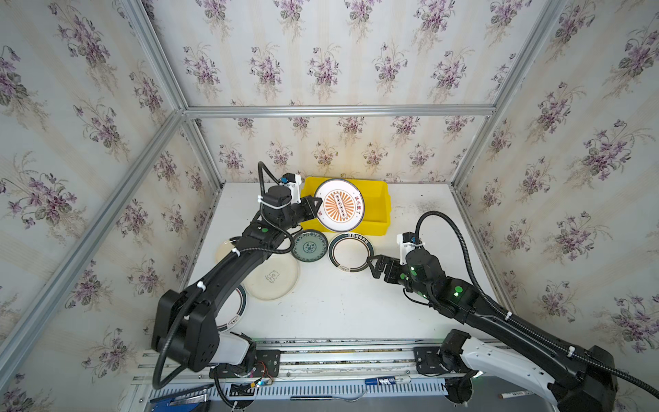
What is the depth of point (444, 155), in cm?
118.5
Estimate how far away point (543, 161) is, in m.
0.81
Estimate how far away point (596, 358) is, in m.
0.42
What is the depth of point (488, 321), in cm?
49.4
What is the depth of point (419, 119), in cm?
106.3
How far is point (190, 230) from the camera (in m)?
1.02
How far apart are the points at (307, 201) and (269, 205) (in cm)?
12.8
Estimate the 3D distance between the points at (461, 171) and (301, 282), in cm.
92.5
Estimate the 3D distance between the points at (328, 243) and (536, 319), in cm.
73.7
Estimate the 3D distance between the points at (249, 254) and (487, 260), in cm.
95.9
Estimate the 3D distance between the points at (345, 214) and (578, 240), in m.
0.66
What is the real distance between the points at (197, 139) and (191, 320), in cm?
85.7
